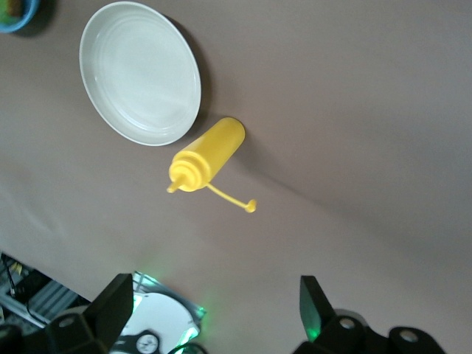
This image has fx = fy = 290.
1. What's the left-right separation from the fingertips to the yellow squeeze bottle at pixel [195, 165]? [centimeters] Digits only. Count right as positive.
-3.1
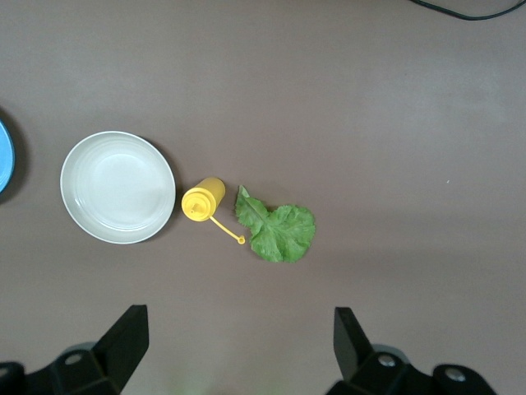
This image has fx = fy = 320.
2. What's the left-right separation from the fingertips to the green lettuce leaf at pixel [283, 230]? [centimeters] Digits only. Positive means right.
4.9
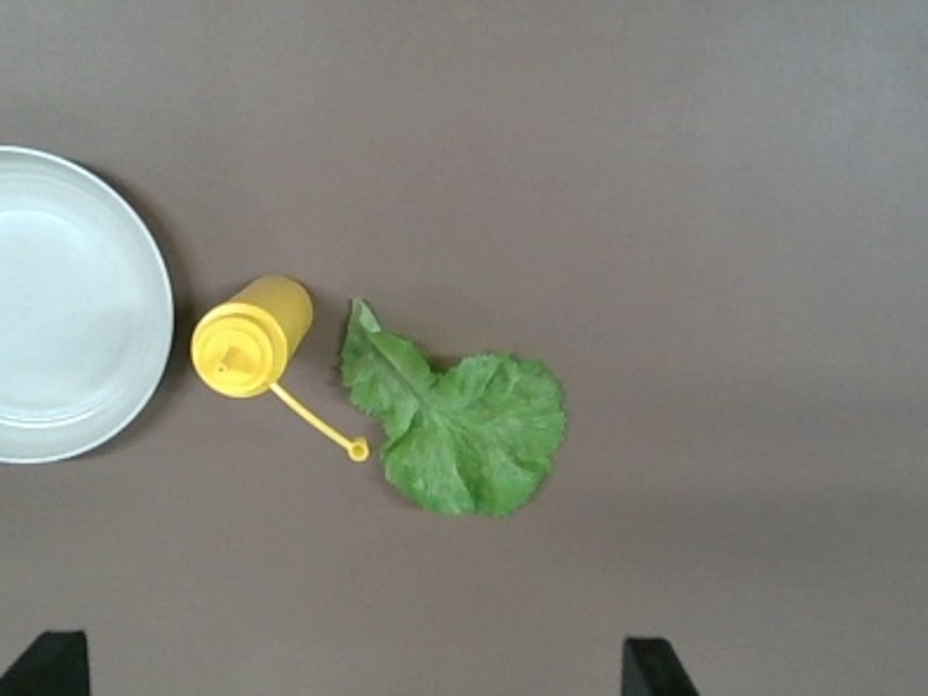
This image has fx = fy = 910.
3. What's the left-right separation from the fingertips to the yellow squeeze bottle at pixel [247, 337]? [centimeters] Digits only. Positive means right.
-7.0
